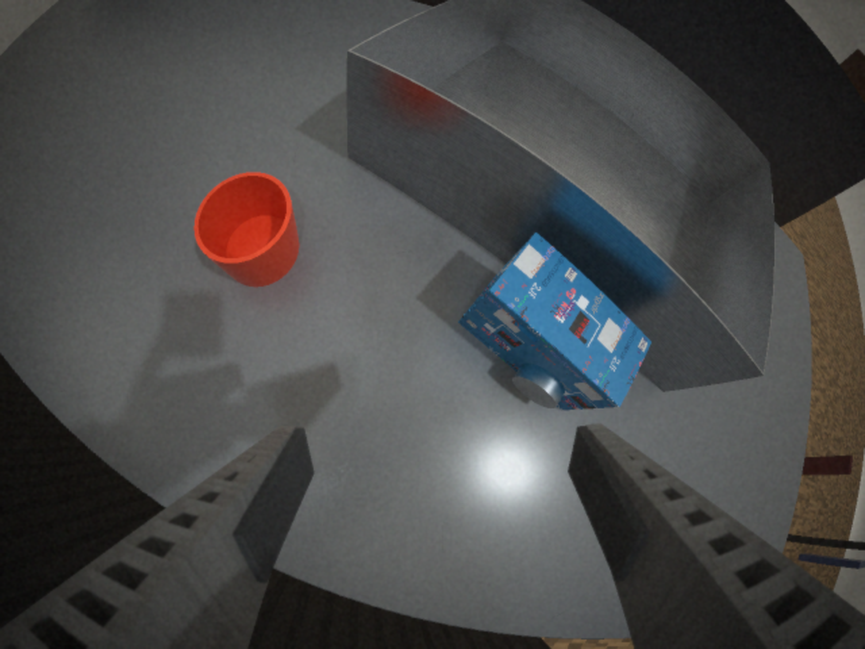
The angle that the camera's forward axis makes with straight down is 17 deg.
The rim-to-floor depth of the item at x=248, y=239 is 48 millimeters.
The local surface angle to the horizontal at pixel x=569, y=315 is 0 deg.
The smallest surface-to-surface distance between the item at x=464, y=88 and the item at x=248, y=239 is 74 millimeters.
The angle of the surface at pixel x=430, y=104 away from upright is 0 deg.
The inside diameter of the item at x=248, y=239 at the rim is 61 millimeters.
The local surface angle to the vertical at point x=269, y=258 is 2 deg.
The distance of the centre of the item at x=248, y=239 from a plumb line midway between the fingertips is 163 millimeters.
